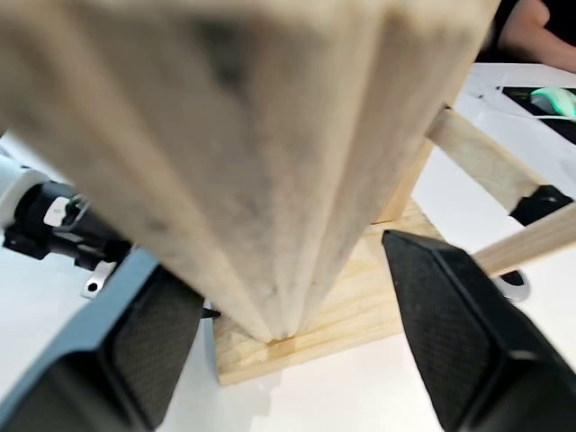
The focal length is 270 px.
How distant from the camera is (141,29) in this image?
3.9 cm

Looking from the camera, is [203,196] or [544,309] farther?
[544,309]

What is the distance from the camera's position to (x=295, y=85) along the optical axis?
0.042 meters

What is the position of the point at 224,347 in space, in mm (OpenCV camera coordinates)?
(-51, 91, 211)

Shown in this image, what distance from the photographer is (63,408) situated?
4.4 centimetres

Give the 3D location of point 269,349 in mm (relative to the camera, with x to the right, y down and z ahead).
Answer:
(-17, 93, 212)

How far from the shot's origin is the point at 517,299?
0.274 metres

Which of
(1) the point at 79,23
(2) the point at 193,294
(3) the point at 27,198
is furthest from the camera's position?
(3) the point at 27,198

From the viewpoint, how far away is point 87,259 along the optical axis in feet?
0.634

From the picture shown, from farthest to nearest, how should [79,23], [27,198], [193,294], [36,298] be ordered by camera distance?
[36,298] > [27,198] > [193,294] > [79,23]

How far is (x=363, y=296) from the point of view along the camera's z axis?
0.784 ft

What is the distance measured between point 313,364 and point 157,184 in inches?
8.55

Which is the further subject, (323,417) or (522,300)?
(522,300)

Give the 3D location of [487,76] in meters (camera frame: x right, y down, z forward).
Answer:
(0.487, -0.380, 0.677)

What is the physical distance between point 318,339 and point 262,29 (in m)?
0.213

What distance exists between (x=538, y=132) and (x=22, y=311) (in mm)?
793

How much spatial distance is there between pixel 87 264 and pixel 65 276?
9.2cm

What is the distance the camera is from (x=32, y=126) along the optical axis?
0.142 feet

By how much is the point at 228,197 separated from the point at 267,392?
20.7 cm

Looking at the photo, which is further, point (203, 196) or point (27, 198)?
point (27, 198)

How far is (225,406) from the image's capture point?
203 millimetres

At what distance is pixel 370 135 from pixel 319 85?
0.059ft

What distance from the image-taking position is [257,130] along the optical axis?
0.044 m
